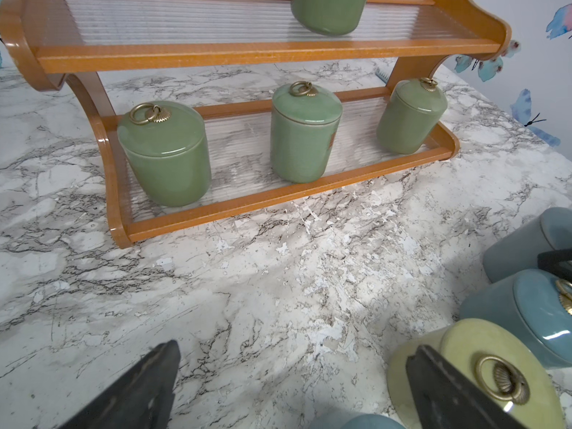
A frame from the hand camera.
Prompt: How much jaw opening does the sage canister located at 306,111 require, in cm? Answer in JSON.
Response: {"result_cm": 7.4}

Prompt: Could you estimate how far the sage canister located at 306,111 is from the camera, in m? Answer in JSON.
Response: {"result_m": 0.257}

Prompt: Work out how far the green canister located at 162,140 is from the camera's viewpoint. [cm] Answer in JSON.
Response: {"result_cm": 21.7}

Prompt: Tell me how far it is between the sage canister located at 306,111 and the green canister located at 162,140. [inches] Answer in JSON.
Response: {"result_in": 5.5}

